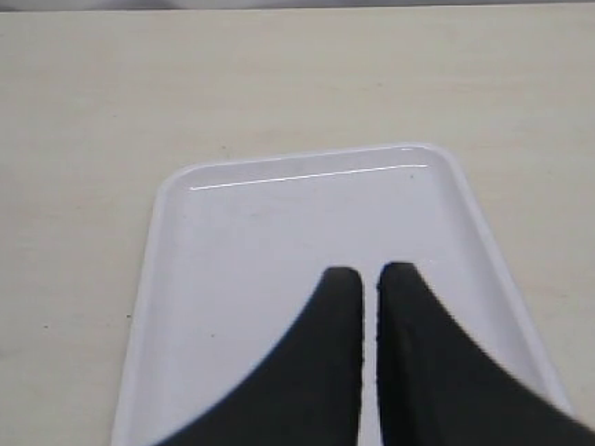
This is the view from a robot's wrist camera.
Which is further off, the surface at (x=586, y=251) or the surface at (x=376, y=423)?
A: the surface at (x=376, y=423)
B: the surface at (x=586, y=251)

B

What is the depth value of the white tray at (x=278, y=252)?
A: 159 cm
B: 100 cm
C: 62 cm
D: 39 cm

D

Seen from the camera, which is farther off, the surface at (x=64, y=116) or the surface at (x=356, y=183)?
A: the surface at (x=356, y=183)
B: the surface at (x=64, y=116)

B

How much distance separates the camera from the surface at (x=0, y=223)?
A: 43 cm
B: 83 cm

A

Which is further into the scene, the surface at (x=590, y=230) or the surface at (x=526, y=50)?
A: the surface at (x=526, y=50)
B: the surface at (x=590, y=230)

A

